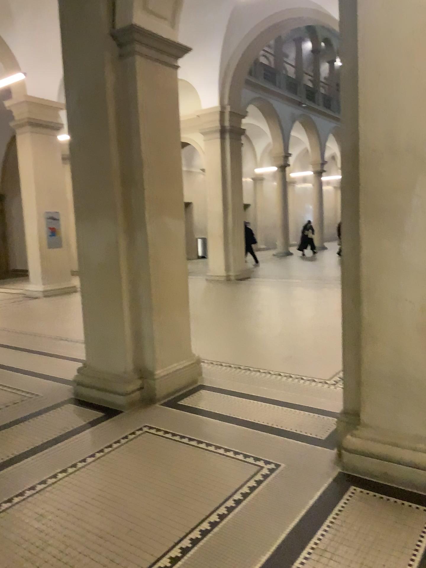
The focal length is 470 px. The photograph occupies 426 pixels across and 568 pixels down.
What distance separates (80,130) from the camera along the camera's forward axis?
4180 mm

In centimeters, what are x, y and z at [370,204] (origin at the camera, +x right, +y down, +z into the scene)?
(95, -44, 285)

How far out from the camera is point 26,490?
9.43 feet

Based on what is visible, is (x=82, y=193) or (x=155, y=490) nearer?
(x=155, y=490)

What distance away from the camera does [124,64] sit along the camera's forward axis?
13.0ft

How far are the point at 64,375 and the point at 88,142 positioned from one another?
2325mm

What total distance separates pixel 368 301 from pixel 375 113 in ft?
3.68

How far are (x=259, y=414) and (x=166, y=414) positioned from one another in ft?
2.54

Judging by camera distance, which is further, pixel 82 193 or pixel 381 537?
pixel 82 193

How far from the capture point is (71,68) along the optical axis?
4.18m

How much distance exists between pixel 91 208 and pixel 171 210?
0.72 m

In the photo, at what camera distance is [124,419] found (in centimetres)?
388

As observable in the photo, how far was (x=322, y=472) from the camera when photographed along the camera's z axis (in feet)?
9.72

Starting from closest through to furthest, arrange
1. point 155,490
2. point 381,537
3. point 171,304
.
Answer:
point 381,537, point 155,490, point 171,304

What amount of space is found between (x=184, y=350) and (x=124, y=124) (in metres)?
2.18

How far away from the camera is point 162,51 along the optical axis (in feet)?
13.3

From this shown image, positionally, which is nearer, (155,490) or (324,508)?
(324,508)

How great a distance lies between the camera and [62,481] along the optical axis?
2.96 meters

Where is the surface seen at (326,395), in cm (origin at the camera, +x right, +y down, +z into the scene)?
(102, 105, 424)

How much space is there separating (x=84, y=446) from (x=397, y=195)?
2699 mm

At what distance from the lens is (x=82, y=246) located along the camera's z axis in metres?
4.42

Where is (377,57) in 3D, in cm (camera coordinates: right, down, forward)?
(94, -125, 269)

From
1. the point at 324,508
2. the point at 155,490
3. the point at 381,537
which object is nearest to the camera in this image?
the point at 381,537
